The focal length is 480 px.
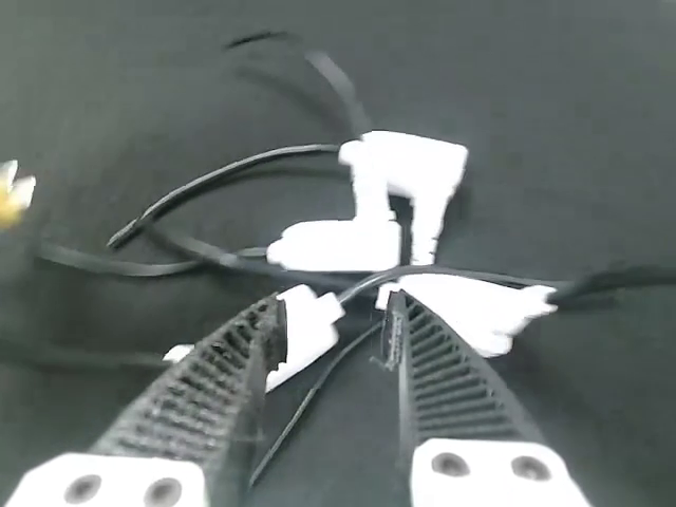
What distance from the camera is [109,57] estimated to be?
291 mm

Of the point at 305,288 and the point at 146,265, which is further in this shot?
the point at 146,265

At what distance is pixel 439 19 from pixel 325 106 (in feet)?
0.307

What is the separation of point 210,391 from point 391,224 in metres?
0.130

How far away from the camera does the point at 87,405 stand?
0.679 feet

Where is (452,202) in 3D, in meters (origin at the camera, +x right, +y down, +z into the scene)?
(0.061, -0.023, 0.241)

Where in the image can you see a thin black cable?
[303,408]

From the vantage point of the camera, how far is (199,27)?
11.74 inches

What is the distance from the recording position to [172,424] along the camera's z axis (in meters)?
0.088

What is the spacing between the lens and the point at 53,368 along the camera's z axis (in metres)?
0.214

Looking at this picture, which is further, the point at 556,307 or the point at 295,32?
the point at 295,32

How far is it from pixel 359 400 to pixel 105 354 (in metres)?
0.115

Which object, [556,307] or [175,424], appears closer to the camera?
[175,424]

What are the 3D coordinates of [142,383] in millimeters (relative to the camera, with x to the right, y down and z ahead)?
(-83, 60, 210)

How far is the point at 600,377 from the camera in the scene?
0.670 ft

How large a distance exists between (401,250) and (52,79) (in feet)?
0.754

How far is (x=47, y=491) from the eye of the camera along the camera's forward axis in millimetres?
70

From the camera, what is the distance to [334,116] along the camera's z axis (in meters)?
0.266
